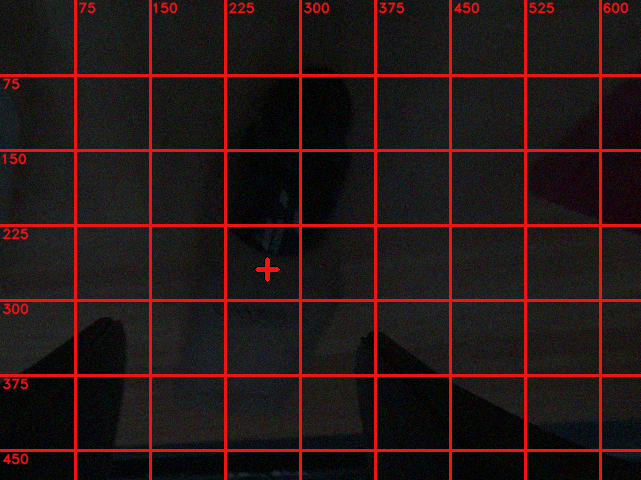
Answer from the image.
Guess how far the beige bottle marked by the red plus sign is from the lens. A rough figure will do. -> 5 inches.
